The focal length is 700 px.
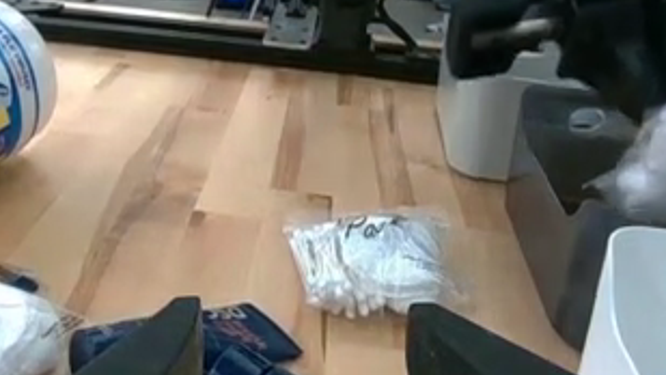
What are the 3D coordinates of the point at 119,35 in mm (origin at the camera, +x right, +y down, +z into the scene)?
(-211, -150, 672)

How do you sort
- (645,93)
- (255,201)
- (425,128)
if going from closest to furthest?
(645,93), (255,201), (425,128)

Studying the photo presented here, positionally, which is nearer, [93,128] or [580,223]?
[580,223]

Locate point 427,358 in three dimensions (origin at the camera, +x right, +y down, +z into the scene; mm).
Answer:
(13, 24, 99)

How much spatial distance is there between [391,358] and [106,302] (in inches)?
5.76

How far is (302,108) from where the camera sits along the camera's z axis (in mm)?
589

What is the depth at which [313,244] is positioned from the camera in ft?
1.301

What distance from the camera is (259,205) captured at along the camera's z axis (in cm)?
45.3

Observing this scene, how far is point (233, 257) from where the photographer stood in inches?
15.83

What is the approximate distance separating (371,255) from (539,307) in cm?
10.2

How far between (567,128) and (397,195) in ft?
0.386

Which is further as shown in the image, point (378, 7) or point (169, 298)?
point (378, 7)

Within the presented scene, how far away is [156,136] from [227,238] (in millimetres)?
139

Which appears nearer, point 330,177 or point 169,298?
point 169,298

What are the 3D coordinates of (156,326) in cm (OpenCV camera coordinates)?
(-2.4, 1.9, 9.2)

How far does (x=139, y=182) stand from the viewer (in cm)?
45.7

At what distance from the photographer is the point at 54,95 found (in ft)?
1.458

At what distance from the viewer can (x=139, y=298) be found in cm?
35.5

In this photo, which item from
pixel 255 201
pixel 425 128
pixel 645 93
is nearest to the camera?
pixel 645 93

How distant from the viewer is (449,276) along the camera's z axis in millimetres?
414

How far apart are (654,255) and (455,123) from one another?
0.796 ft

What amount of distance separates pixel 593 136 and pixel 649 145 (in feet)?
0.528

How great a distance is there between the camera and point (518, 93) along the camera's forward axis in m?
0.498
